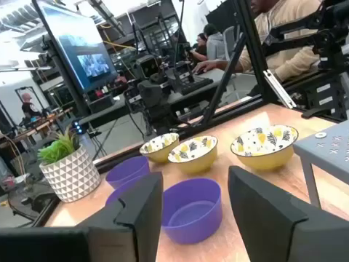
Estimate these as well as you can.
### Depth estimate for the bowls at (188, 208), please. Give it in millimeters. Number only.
425

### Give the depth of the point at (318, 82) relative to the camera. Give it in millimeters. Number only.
767

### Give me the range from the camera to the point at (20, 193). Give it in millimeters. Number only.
2346

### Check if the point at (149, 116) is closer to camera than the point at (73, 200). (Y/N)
N

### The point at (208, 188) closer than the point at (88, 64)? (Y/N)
Y

